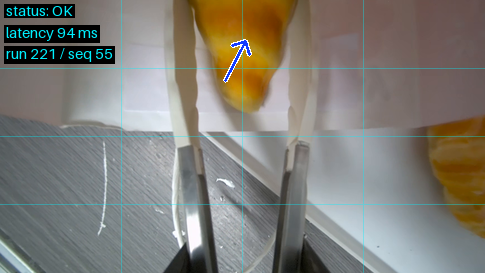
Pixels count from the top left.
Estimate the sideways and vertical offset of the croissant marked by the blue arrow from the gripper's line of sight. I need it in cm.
right 0.1, then up 8.5
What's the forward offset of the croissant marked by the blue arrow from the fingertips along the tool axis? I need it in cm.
4.1
